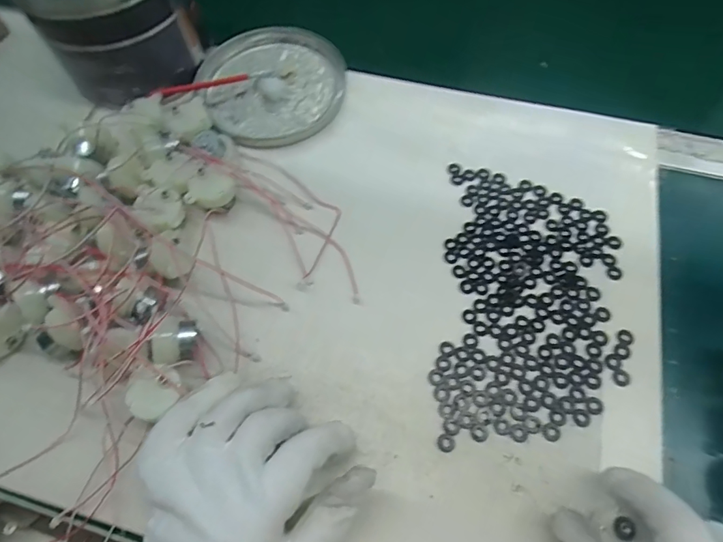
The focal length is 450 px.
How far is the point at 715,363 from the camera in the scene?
288 millimetres

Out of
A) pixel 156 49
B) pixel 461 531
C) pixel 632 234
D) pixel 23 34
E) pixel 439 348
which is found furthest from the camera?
pixel 23 34

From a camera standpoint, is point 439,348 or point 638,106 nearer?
point 439,348

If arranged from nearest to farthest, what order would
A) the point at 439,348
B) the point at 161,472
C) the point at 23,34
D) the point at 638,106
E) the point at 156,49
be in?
the point at 161,472
the point at 439,348
the point at 156,49
the point at 23,34
the point at 638,106

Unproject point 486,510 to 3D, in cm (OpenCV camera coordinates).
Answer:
(7.2, 13.7, 25.5)

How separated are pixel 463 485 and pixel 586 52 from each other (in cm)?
94.1

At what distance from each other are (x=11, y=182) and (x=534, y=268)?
0.377m

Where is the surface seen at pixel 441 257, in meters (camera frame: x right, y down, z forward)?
(0.058, -0.010, 0.325)

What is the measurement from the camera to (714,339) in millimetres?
294

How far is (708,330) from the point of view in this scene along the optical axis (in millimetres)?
296

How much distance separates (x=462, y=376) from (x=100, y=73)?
360 mm

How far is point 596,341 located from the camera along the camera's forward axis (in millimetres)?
294

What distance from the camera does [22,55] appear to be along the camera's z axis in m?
0.472

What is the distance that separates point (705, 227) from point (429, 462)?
0.267 m

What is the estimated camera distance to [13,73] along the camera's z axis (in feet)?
1.541

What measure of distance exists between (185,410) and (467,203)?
24.1 centimetres

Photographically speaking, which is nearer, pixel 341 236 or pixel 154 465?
pixel 154 465

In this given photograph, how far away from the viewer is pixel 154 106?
363 mm

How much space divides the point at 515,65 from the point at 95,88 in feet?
2.741

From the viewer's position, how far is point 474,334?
0.980 feet

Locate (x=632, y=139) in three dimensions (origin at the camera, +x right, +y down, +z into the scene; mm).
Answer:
(221, -107, 363)

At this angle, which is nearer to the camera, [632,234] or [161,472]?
[161,472]

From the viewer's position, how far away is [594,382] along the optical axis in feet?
0.928
